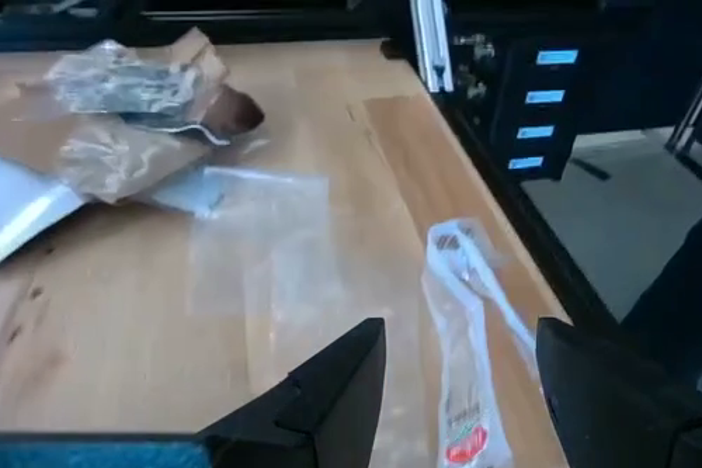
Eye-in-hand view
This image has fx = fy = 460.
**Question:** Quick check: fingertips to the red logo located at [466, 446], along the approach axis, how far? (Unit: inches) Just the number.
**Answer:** 0.9

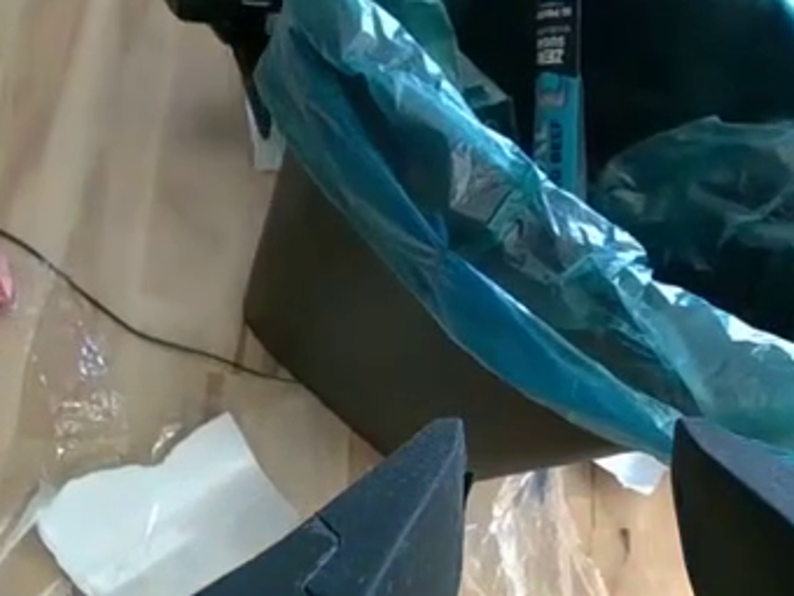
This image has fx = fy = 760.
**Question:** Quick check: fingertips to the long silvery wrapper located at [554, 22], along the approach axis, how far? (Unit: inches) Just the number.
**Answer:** 8.2

